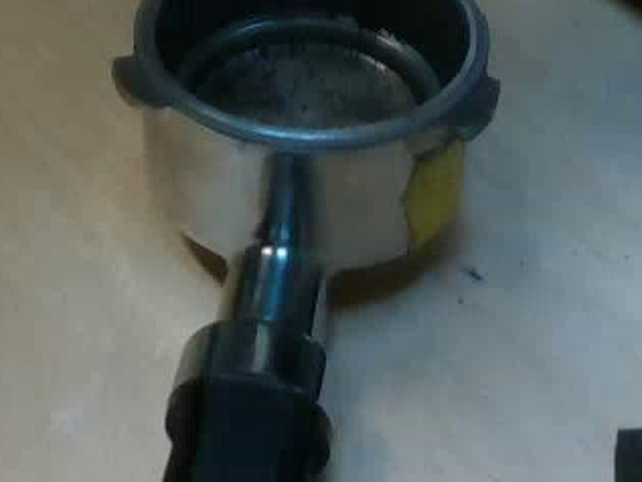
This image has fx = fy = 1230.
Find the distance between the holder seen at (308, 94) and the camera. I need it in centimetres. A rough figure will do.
In this image, the depth of the holder seen at (308, 94) is roughly 23 centimetres.
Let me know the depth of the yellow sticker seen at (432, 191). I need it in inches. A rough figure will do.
The yellow sticker seen at (432, 191) has a depth from the camera of 8 inches.
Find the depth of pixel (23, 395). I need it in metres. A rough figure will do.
Looking through the camera, pixel (23, 395) is about 0.21 metres away.
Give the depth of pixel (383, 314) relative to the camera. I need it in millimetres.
Along the camera's viewing axis, pixel (383, 314) is 224 millimetres out.
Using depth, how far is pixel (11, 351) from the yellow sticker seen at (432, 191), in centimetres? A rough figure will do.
The distance of pixel (11, 351) from the yellow sticker seen at (432, 191) is about 8 centimetres.
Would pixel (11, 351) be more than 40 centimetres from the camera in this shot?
no
